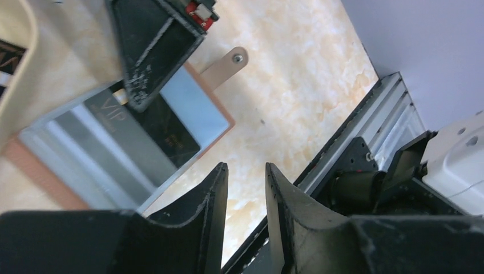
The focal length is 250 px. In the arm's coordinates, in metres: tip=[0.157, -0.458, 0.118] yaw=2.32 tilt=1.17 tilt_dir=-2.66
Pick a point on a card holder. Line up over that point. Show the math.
Card holder: at (197, 106)
Spot straight below the gripper: (188, 177)
Gap right in the image ≈ 0.001 m
Gap up in the image ≈ 0.067 m
Image right, in the arm's axes = (cos(yaw), sin(yaw)) = (cos(2.32), sin(2.32)) = (-0.681, 0.732)
Image up, in the arm's axes = (-sin(yaw), cos(yaw)) = (-0.732, -0.681)
Move = gap right × image right + gap up × image up = 0.001 × (-0.681, 0.732) + 0.067 × (-0.732, -0.681) = (-0.050, -0.045) m
Goal = tip + move = (0.157, -0.458) + (-0.050, -0.045) = (0.107, -0.503) m
Distance to move = √((-0.050)² + (-0.045)²) = 0.067 m
Already lined up (within 0.02 m)? 0.067 ≥ 0.02, so no
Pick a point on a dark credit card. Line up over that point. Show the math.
Dark credit card: at (170, 134)
Spot straight below the gripper: (188, 177)
Gap right in the image ≈ -0.024 m
Gap up in the image ≈ 0.036 m
Image right, in the arm's axes = (cos(yaw), sin(yaw)) = (cos(2.32), sin(2.32)) = (-0.681, 0.732)
Image up, in the arm's axes = (-sin(yaw), cos(yaw)) = (-0.732, -0.681)
Move = gap right × image right + gap up × image up = -0.024 × (-0.681, 0.732) + 0.036 × (-0.732, -0.681) = (-0.010, -0.042) m
Goal = tip + move = (0.157, -0.458) + (-0.010, -0.042) = (0.147, -0.500) m
Distance to move = √((-0.010)² + (-0.042)²) = 0.043 m
Already lined up (within 0.02 m)? 0.043 ≥ 0.02, so no
